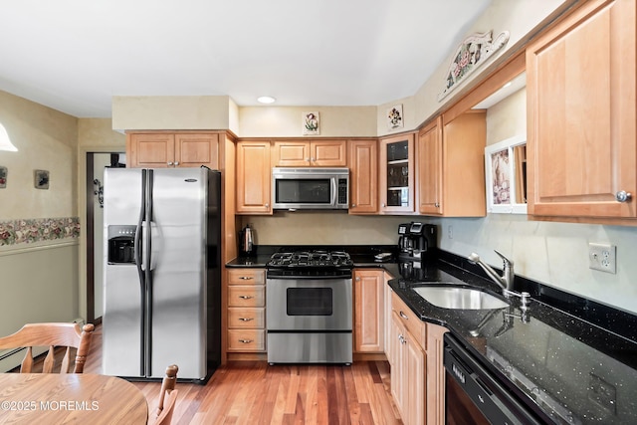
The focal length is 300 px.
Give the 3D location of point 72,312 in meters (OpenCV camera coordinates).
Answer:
(-2.71, 1.09, 3.35)

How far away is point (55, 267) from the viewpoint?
3143mm

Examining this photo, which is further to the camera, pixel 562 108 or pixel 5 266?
pixel 5 266

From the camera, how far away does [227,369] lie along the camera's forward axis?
2734 millimetres

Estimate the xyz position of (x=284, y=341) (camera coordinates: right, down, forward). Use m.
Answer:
(-0.31, 1.16, 2.72)

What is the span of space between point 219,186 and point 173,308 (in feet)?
3.59

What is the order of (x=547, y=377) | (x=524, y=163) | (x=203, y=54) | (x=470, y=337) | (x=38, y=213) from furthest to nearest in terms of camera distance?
(x=38, y=213) → (x=203, y=54) → (x=524, y=163) → (x=470, y=337) → (x=547, y=377)

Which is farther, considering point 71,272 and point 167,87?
point 71,272

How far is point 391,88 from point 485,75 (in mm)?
1104

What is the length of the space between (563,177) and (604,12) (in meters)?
0.48

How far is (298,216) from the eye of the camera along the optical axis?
3.41m

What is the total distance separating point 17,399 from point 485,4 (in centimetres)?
255

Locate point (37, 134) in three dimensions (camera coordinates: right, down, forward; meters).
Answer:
(-2.77, -0.76, 3.00)

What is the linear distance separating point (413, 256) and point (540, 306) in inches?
52.0

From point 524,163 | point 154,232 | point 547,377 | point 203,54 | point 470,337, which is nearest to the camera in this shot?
point 547,377

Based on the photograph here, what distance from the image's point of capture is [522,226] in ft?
5.82

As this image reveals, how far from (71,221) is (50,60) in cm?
188

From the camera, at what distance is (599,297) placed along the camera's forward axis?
49.7 inches

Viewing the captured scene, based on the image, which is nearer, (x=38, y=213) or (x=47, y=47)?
(x=47, y=47)

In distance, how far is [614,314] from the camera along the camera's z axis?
1185mm

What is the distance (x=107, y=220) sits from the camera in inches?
96.5

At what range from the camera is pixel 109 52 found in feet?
6.65

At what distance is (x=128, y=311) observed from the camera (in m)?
2.46
